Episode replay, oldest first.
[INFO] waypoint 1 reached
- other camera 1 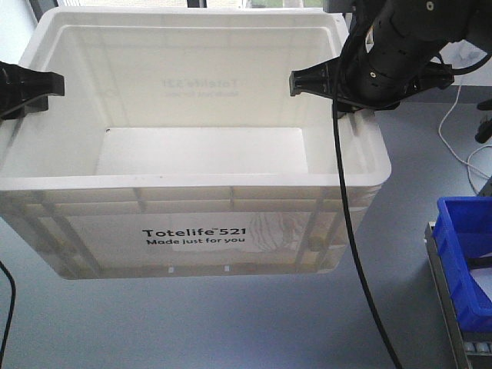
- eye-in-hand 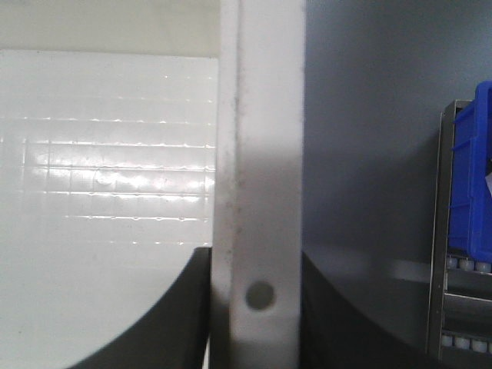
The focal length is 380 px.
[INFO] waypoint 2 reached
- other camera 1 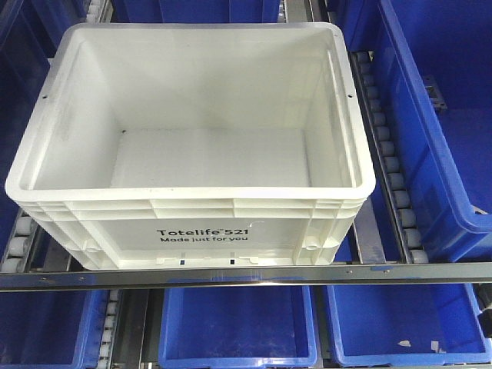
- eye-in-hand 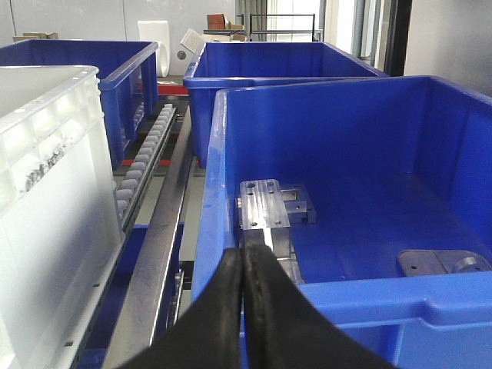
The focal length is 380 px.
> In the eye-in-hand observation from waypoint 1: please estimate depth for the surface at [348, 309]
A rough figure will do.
78 millimeters
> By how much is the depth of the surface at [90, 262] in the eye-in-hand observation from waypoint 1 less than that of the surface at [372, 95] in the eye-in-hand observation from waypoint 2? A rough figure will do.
311 millimeters
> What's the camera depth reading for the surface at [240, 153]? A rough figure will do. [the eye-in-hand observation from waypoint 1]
80 millimeters
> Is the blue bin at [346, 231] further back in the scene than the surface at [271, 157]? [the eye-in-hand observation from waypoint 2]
nope
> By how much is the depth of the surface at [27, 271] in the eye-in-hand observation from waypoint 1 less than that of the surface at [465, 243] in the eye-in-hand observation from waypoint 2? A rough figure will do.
178 millimeters
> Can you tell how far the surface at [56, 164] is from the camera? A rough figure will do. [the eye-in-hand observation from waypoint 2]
321 millimeters
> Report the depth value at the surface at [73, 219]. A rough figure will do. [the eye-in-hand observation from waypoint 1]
288 millimeters
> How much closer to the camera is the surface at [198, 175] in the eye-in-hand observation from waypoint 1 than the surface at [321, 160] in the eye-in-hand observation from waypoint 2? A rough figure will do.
343 millimeters
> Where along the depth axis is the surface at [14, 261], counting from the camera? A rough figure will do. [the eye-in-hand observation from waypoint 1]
285 millimeters
